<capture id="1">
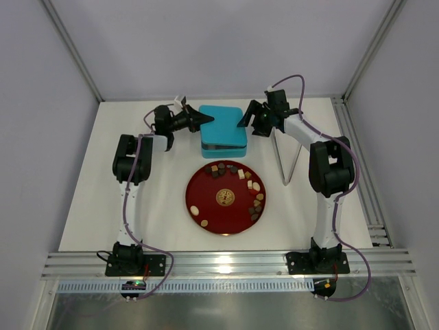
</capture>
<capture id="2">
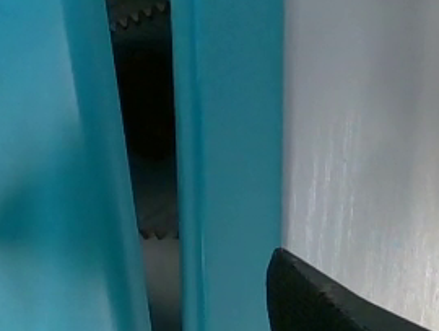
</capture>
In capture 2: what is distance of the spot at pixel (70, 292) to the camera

~15 centimetres

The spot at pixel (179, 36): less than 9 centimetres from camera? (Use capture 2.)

nope

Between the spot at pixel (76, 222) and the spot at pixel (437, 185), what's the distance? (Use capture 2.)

~11 centimetres

